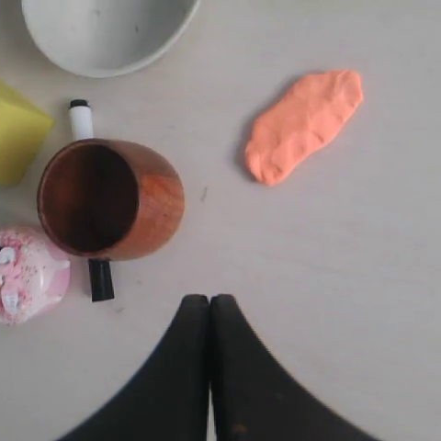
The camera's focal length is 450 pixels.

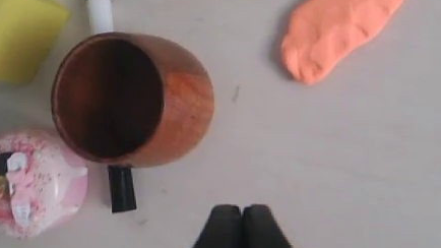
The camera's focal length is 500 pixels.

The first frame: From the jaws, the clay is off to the right as seen in the photo.
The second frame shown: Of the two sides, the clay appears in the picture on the right.
